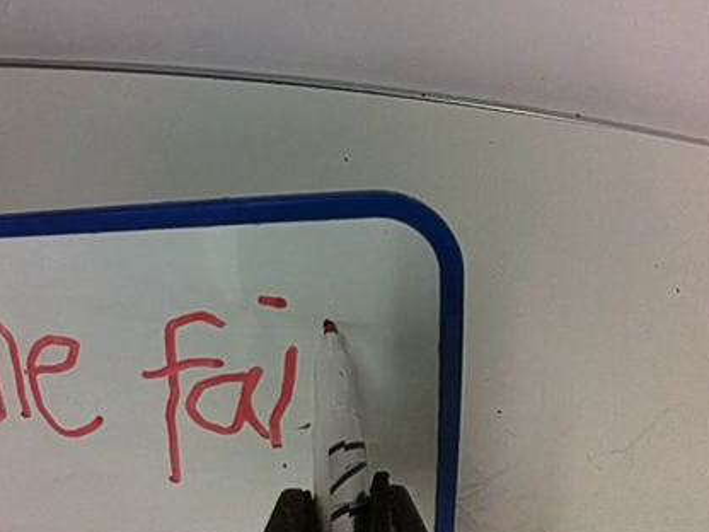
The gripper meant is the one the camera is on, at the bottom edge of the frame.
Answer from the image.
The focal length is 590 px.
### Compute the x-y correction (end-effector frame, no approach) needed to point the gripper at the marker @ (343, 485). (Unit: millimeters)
2 millimeters to the left and 11 millimeters up, roughly.

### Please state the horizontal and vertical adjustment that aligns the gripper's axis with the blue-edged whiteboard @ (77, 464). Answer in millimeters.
The in-plane displacement from the gripper axis to the blue-edged whiteboard @ (77, 464) amounts to 82 millimeters to the left and 49 millimeters down.

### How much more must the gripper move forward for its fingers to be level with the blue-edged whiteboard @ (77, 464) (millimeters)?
46 millimeters along the approach axis.

